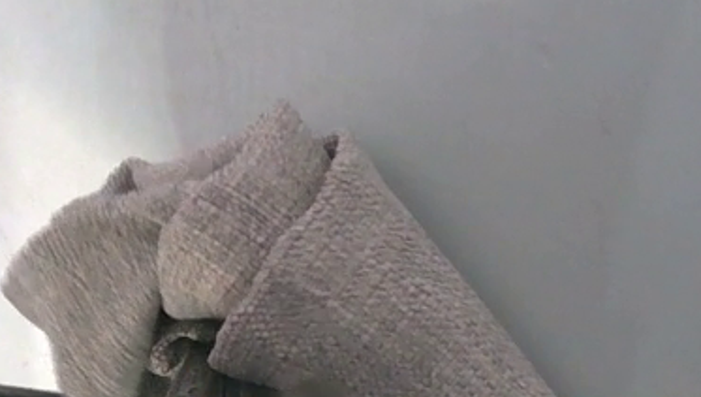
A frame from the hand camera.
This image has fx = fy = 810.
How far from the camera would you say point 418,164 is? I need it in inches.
It's roughly 4.9in from the lens.
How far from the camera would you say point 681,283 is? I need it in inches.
It's roughly 4.0in from the lens.
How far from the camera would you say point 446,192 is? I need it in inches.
It's roughly 4.8in from the lens.
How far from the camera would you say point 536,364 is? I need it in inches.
It's roughly 4.7in from the lens.
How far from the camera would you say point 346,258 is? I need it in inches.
It's roughly 4.6in from the lens.
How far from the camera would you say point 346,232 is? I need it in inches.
It's roughly 4.6in from the lens.
